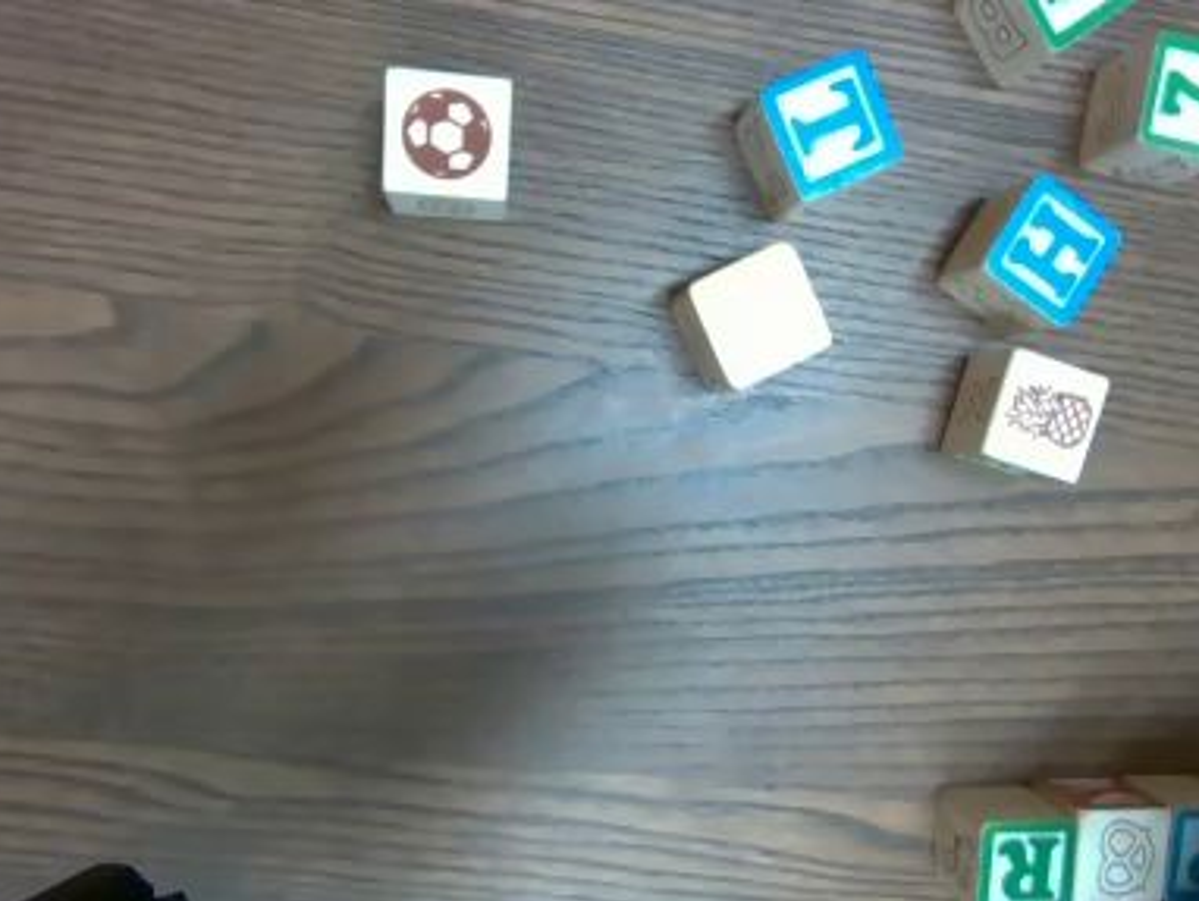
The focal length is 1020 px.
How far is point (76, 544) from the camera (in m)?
0.277
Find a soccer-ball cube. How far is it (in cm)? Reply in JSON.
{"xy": [447, 139], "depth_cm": 24.8}
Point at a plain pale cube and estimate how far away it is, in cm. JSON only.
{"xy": [751, 315], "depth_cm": 26.4}
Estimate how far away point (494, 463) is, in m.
0.290
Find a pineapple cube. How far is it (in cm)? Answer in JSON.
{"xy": [1027, 409], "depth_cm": 27.9}
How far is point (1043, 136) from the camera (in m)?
0.300
